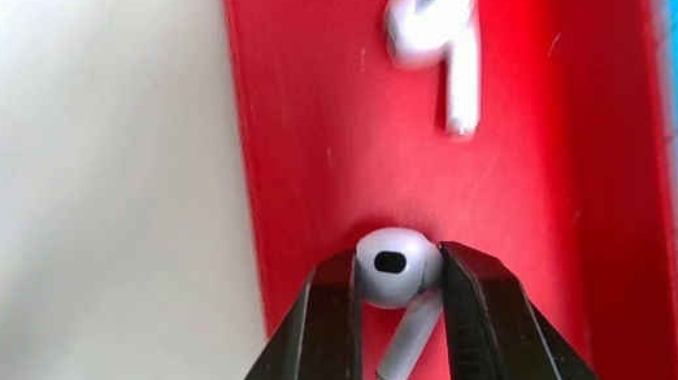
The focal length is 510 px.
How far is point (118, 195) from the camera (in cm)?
12.7
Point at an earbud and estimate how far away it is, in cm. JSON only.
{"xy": [431, 17], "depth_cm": 10.7}
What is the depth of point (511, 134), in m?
0.117
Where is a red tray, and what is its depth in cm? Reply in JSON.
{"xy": [559, 188], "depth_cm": 11.8}
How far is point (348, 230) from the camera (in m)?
0.117
